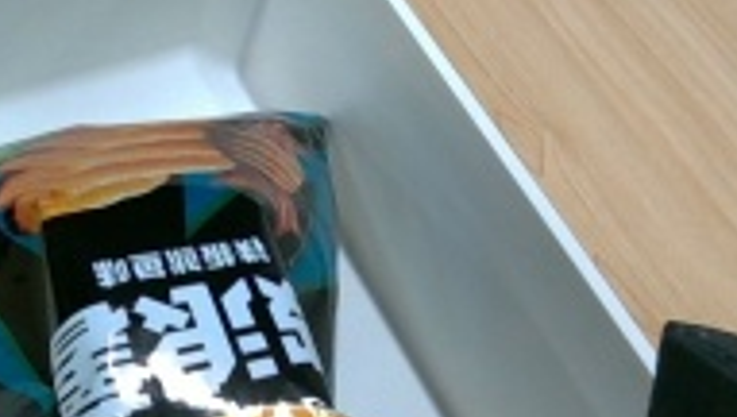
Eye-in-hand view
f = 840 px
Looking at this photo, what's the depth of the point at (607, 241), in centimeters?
33.7 centimeters.
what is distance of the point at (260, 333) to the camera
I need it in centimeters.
14.8 centimeters.
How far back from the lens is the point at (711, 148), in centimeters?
38.0 centimeters.
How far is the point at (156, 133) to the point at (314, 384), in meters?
0.085 meters.
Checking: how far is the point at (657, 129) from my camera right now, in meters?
0.377 meters.
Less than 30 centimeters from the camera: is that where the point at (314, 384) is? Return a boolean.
True
